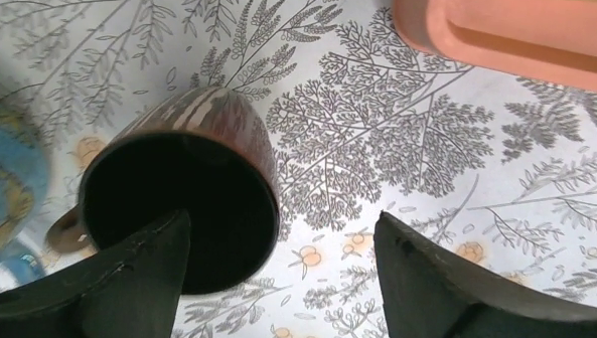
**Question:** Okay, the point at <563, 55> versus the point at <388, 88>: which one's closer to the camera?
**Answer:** the point at <563, 55>

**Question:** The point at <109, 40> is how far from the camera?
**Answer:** 19.9 cm

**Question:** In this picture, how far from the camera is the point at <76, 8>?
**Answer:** 19.1 cm

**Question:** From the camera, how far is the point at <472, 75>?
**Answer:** 20.9 cm

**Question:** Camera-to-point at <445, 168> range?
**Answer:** 23.3 cm

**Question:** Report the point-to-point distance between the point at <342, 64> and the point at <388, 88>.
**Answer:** 2.5 cm

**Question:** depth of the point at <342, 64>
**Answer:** 20.6 cm

